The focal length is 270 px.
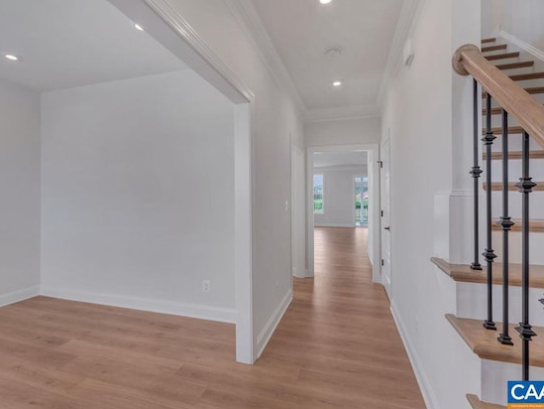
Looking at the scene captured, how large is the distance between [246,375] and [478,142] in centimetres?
208

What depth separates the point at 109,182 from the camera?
3234 mm

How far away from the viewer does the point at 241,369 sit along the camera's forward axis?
6.84ft

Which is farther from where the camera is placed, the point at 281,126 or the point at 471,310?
the point at 281,126

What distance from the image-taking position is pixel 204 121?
293 cm

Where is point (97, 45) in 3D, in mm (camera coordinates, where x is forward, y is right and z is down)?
(2466, -1659, -1510)

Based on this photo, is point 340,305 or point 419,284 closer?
point 419,284

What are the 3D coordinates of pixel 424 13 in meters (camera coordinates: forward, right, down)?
(1.86, 1.02, -1.29)

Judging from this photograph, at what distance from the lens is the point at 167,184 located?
3.05 metres

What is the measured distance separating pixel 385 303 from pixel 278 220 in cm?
174

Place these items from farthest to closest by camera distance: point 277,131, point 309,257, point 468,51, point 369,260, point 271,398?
point 369,260
point 309,257
point 277,131
point 271,398
point 468,51

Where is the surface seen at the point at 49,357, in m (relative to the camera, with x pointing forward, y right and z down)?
(2.17, -1.87, 1.28)

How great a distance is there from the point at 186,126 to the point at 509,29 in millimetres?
3526

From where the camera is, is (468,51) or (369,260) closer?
(468,51)

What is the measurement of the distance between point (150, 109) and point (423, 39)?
2.74 metres

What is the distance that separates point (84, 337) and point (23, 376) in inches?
22.4

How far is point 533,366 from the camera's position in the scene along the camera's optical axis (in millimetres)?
992

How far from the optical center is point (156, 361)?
2163mm

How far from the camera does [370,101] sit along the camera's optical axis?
414 cm

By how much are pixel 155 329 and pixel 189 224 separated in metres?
1.11

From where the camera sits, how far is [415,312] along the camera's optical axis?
7.13 feet

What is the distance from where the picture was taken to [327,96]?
3.90m

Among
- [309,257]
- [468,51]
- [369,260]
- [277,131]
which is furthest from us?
[369,260]
